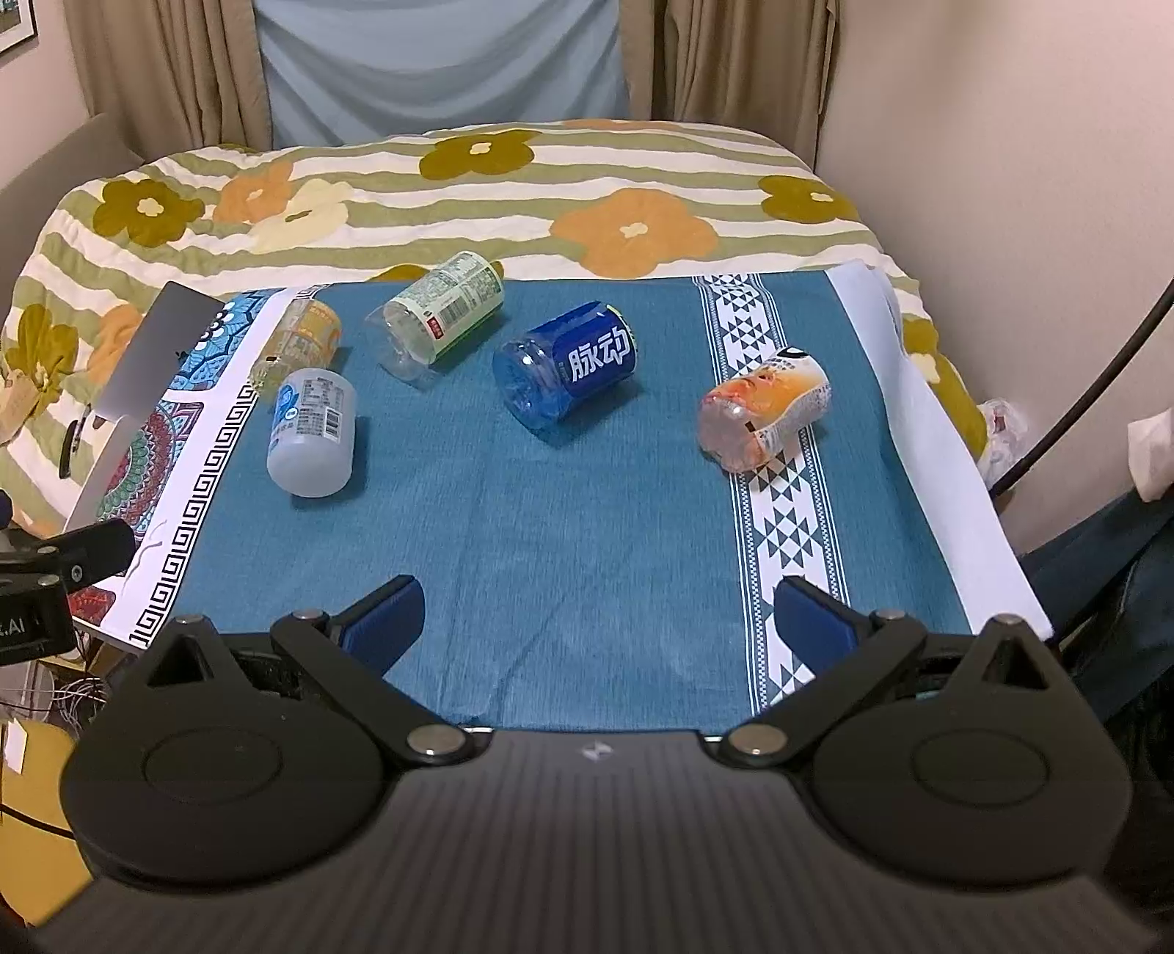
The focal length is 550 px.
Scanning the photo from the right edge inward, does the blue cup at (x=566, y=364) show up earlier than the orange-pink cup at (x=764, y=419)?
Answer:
No.
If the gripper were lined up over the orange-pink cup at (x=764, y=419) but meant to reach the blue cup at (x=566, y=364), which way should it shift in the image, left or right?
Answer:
Left.
